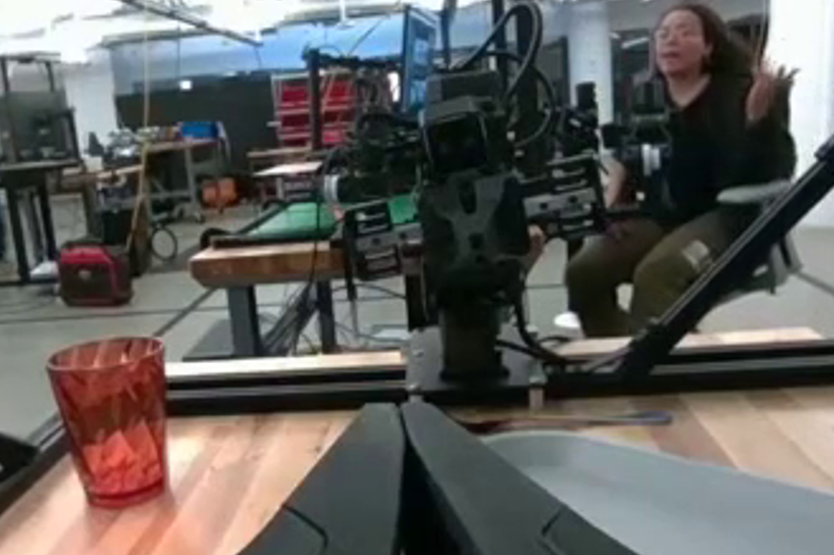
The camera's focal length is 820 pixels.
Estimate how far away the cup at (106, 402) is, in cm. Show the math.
Actual size ~ 13.3 cm
Endpoints: (105, 341), (109, 508)
Size in pixels = sqrt((109 - 105)**2 + (508 - 341)**2) = 167 px
Distance = focal length * actual size / size in pixels = 820 * 13.3 / 167 = 65.3 cm
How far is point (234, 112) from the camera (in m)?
5.74
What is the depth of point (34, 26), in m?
5.71
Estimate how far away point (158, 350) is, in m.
0.65
